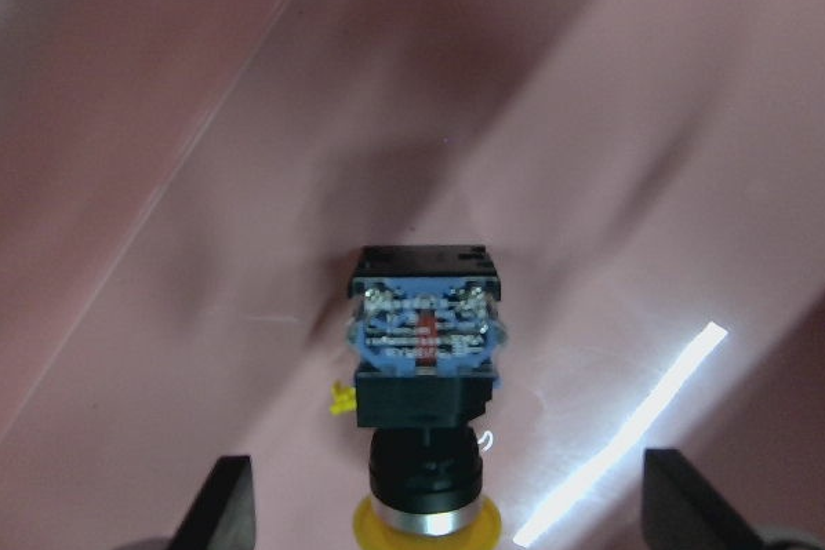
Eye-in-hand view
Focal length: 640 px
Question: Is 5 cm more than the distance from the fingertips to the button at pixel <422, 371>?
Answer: Yes

